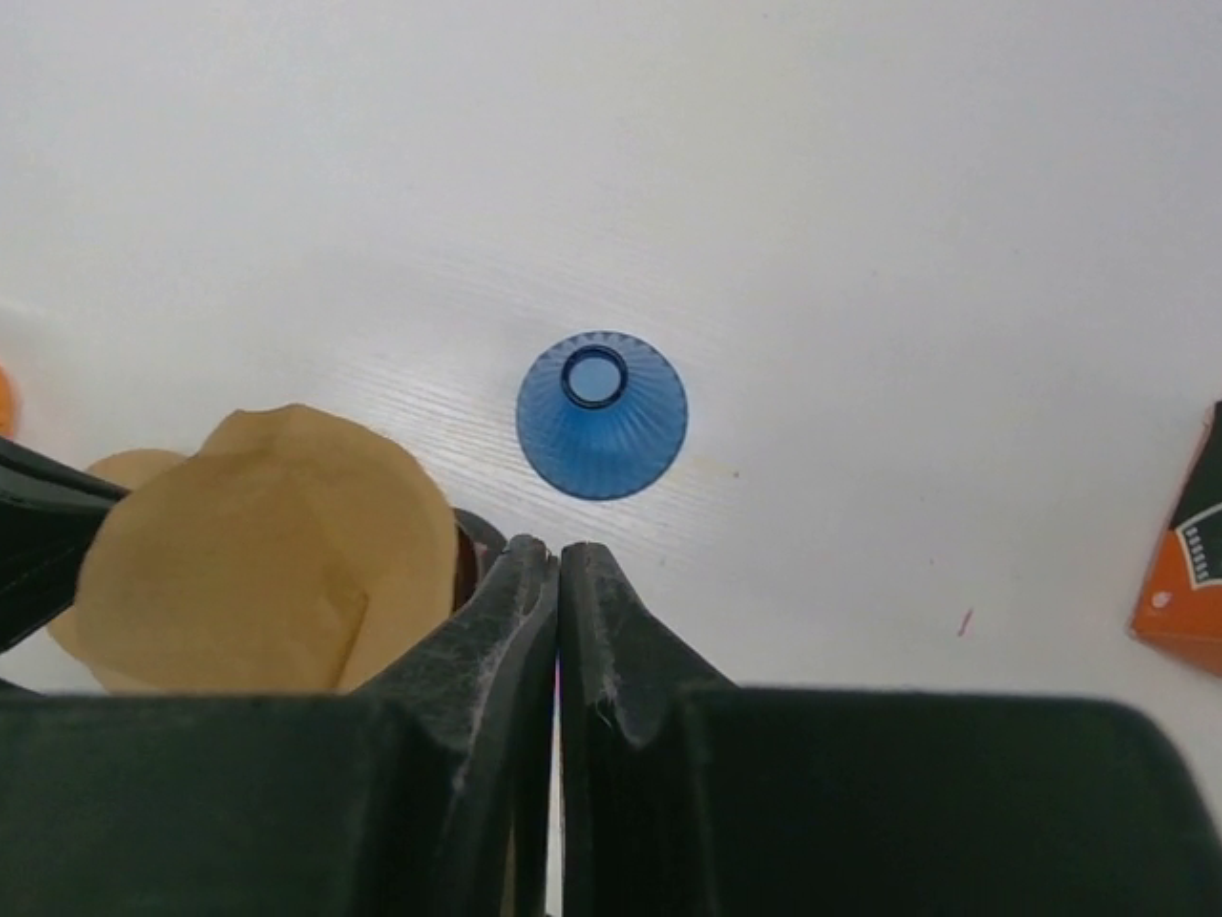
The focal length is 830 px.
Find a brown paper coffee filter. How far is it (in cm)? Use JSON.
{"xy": [266, 581], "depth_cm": 25.2}
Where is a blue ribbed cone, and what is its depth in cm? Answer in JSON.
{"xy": [604, 392], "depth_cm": 38.4}
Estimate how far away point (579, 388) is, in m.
0.39
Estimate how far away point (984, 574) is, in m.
0.43
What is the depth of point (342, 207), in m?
0.49
